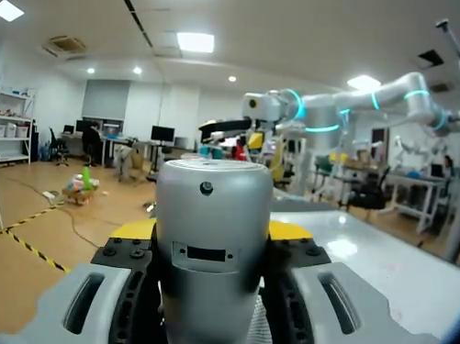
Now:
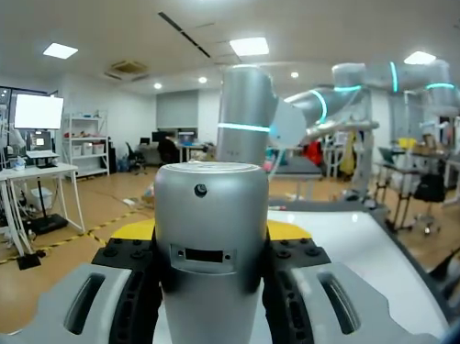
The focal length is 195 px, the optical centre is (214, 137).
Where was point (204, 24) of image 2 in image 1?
[159, 8]
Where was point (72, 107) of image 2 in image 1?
[3, 81]
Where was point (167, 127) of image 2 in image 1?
[92, 117]
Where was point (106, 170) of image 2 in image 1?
[28, 157]
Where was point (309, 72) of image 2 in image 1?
[247, 78]
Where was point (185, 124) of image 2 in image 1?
[111, 115]
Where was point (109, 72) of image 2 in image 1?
[47, 45]
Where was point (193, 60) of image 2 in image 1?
[134, 46]
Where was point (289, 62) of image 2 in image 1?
[229, 66]
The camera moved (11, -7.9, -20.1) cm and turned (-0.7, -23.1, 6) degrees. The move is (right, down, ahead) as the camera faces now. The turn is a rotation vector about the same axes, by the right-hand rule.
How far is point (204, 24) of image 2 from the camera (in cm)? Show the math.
Match in image 1: (159, 8)
Lens distortion: too large to triangulate
Depth by eye ≈ 244.8 cm
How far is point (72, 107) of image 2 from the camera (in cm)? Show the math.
Match in image 1: (3, 81)
Lens distortion: too large to triangulate
Depth by eye ≈ 372.8 cm
